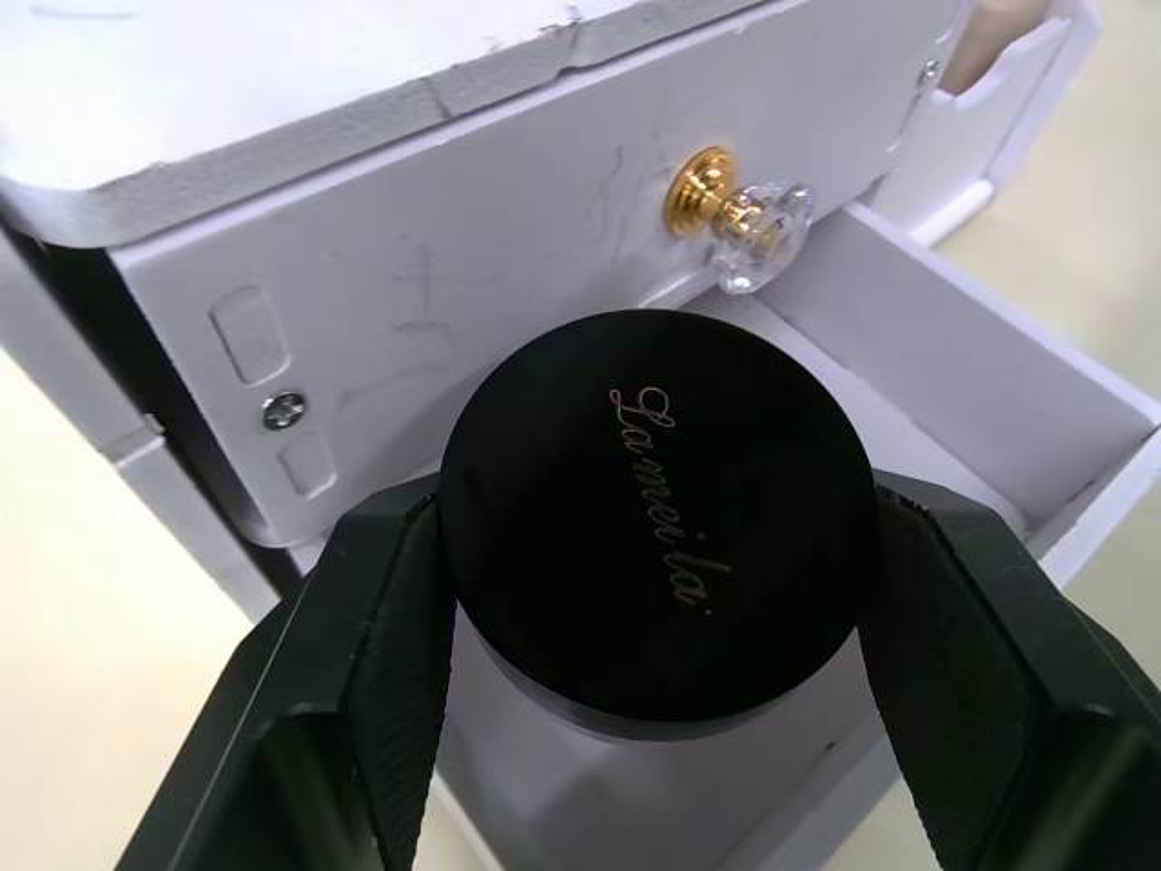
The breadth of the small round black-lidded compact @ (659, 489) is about 0.051 meters.
